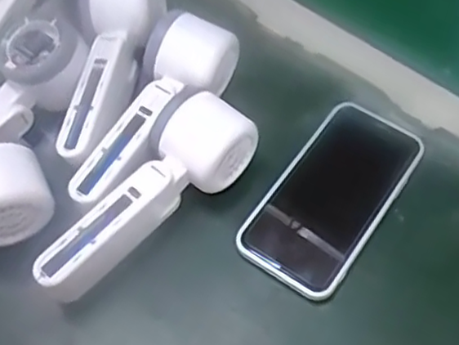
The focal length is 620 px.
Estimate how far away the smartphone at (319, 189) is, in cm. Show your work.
Edge pixels: (383, 118), (276, 279)
True span parallel to the image plane ≈ 13.4 cm
Span in the image = √((383 − 276)² + (279 − 118)²) = 193 px
Distance = focal length × true span ÷ span in the image = 620 × 13.4 ÷ 193 = 43.0 cm
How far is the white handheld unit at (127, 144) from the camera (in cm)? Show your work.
Edge pixels: (191, 13), (88, 203)
True span parallel to the image plane ≈ 15.0 cm
Span in the image = √((191 − 88)² + (203 − 13)²) = 216 px
Distance = focal length × true span ÷ span in the image = 620 × 15.0 ÷ 216 = 43.1 cm
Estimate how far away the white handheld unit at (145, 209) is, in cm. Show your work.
Edge pixels: (237, 110), (57, 300)
True span parallel to the image plane ≈ 16.9 cm
Span in the image = √((237 − 57)² + (300 − 110)²) = 262 px
Distance = focal length × true span ÷ span in the image = 620 × 16.9 ÷ 262 = 40.0 cm
